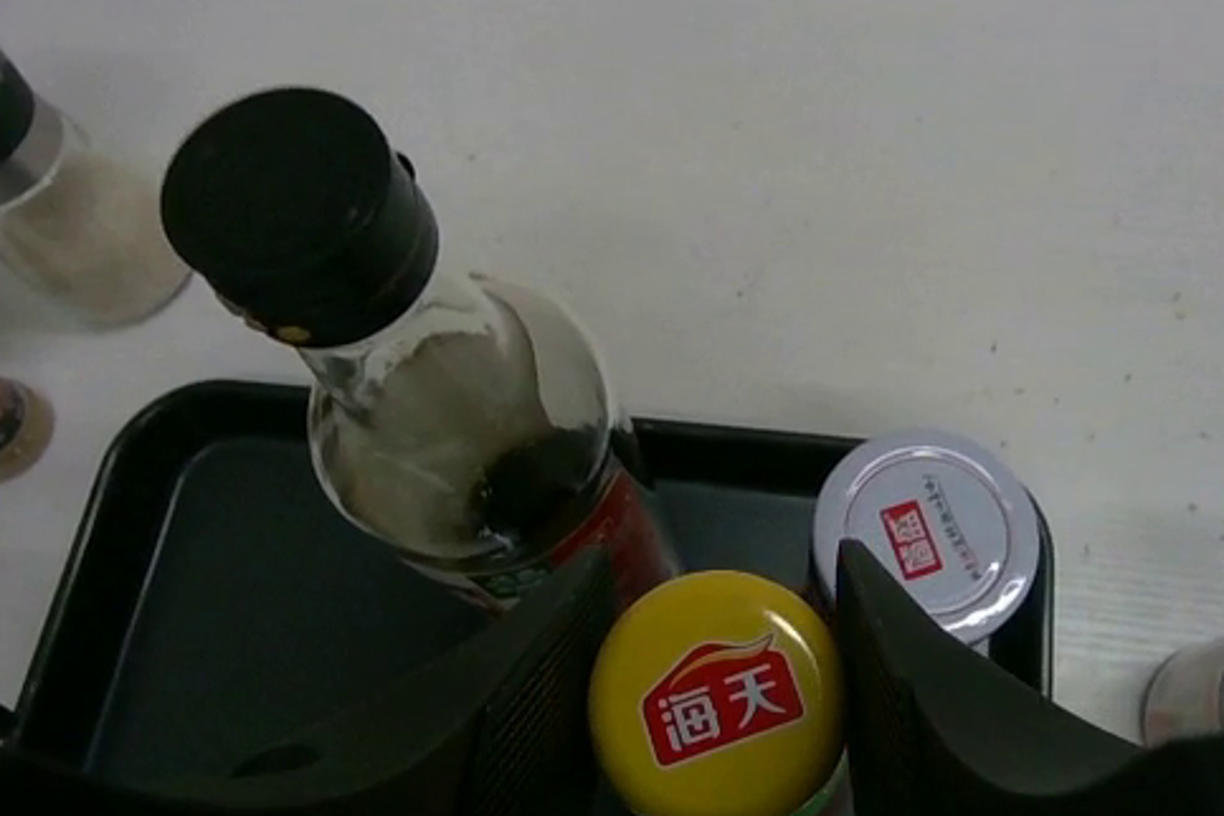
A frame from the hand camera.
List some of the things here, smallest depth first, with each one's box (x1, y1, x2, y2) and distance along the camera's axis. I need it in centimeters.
glass bottle: [162, 89, 677, 611], 17.9 cm
small spice bottle: [811, 428, 1052, 694], 27.2 cm

